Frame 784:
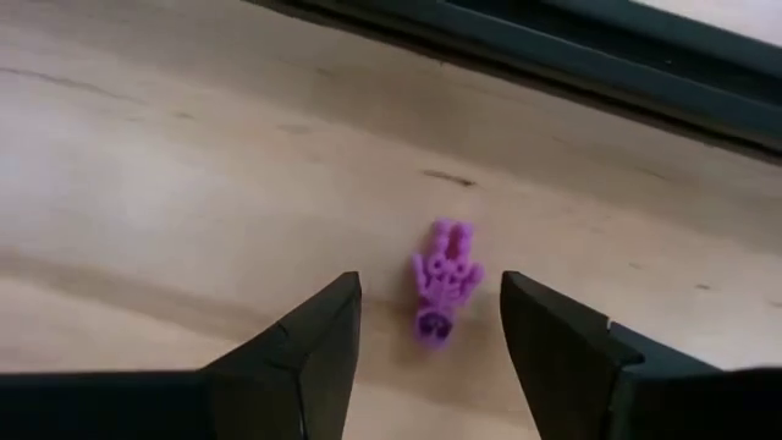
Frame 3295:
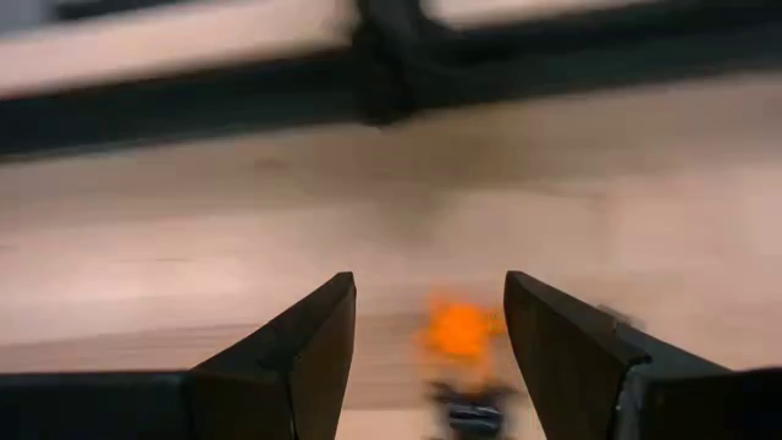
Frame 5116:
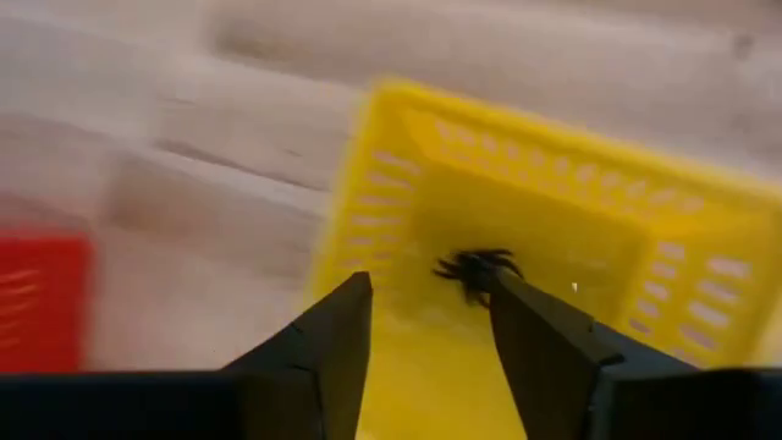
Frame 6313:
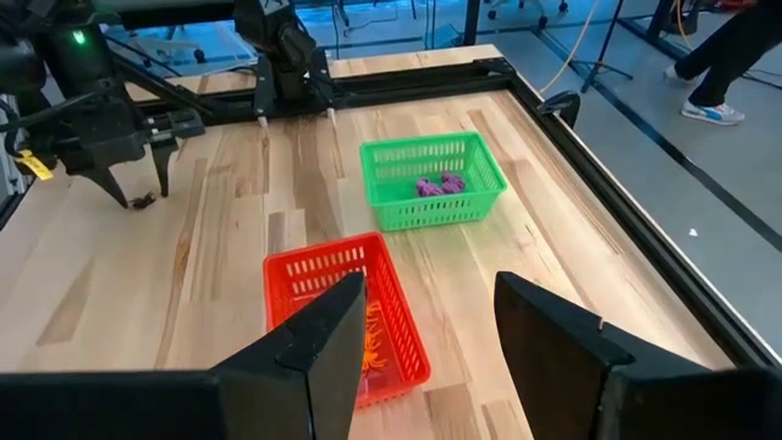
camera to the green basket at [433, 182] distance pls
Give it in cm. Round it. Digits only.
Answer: 52
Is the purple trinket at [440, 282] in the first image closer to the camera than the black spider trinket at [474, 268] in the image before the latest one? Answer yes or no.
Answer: yes
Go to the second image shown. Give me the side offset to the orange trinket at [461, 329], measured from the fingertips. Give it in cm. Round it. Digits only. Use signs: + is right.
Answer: 1
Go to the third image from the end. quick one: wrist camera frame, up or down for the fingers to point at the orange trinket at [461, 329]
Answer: down
